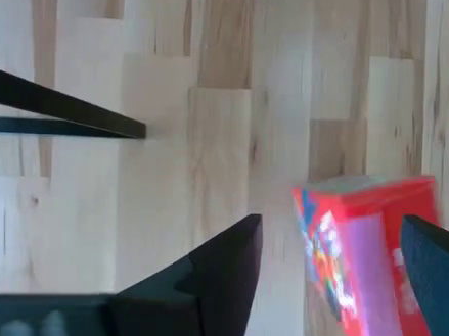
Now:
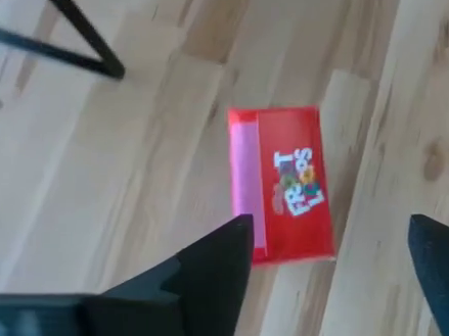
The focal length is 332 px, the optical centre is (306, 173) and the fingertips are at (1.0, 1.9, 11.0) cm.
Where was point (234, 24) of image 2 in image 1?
[246, 33]
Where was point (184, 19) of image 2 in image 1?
[190, 45]
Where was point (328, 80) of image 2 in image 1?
[368, 73]
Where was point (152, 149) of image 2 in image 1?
[203, 201]
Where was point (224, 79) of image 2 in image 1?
[254, 104]
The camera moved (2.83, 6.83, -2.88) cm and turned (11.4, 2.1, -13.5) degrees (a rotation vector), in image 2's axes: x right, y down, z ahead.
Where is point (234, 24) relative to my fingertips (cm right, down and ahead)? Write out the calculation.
Same point in image 1: (246, 33)
Lens distortion: small
Without the rotation = (246, 33) rotated by (-11.4, -2.1, 13.5) degrees = (263, 94)
Parallax in y = 94 − 24 = 70 px
Pixels from centre = 94 − 173 = -79 px
Depth = (focal length × move down − pixels from centre × move ahead) ÷ parallax = (332 × 6.83 − (-79) × (-2.88)) ÷ 70 = (2267.56 − 227.52) ÷ 70 = 2040.04 ÷ 70 = 29.1 cm
Right of the camera = (x − centre x) × depth ÷ focal length = (234 − 306) × 29.1 ÷ 332 = -6.3 cm
Down from the camera = (y − centre y) × depth ÷ focal length = (24 − 173) × 29.1 ÷ 332 = -13.1 cm
From the fingertips = (right, down, depth) − fingertips = (-6.3, -13.1, 29.1) − (1.0, 1.9, 11.0) = (-7.3, -15.0, 18.1) cm
Would the fingertips close on that exact spot? no
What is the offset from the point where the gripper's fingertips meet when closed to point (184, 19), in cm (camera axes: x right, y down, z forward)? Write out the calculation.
Same point in image 1: (190, 45)
Lens distortion: small
Without the rotation = (190, 45) rotated by (-11.4, -2.1, 13.5) degrees = (208, 92)
Parallax in y = 92 − 19 = 73 px
Pixels from centre = 92 − 173 = -81 px
Depth = (focal length × move down − pixels from centre × move ahead) ÷ parallax = (332 × 6.83 − (-81) × (-2.88)) ÷ 73 = (2267.56 − 233.28) ÷ 73 = 2034.28 ÷ 73 = 27.9 cm
Right of the camera = (x − centre x) × depth ÷ focal length = (184 − 306) × 27.9 ÷ 332 = -10.3 cm
Down from the camera = (y − centre y) × depth ÷ focal length = (19 − 173) × 27.9 ÷ 332 = -12.9 cm
From the fingertips = (right, down, depth) − fingertips = (-10.3, -12.9, 27.9) − (1.0, 1.9, 11.0) = (-11.3, -14.8, 16.9) cm
Would the fingertips close on that exact spot? no
